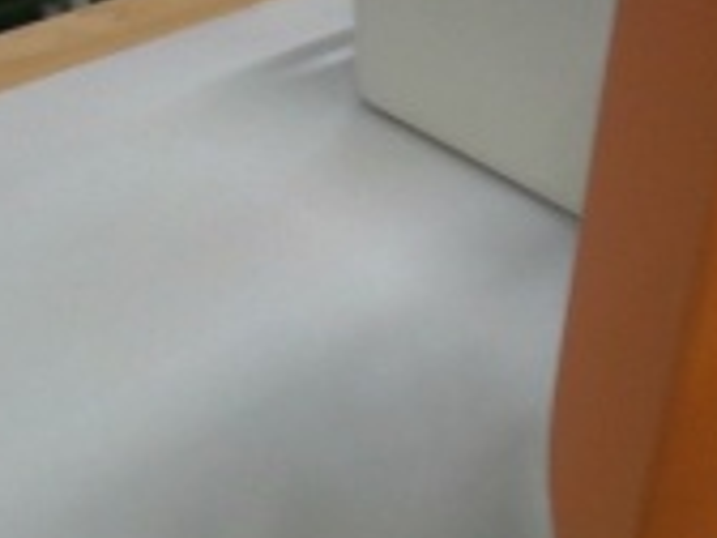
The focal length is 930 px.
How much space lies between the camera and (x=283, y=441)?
0.831 feet

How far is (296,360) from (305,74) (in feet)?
0.603

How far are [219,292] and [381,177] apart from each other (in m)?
0.089

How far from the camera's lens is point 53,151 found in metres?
0.366

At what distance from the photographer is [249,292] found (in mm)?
303

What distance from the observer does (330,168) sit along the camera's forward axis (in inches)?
14.29

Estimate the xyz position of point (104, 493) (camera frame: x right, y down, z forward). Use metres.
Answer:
(-0.067, 0.059, 0.237)

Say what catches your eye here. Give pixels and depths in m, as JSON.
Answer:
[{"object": "phone case", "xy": [697, 339], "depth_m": 0.084}]

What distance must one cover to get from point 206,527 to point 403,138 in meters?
0.200

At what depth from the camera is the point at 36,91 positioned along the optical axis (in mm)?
404

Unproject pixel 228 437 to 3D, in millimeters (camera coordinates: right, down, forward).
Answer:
(-37, 47, 254)

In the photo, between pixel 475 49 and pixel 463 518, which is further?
pixel 475 49

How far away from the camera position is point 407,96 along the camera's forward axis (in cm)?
37.2

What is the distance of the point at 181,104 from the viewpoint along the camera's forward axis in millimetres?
399

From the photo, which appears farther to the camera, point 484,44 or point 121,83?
point 121,83

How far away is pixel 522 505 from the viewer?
0.789ft

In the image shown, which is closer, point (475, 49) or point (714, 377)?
point (714, 377)

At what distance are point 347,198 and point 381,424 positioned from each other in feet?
0.368
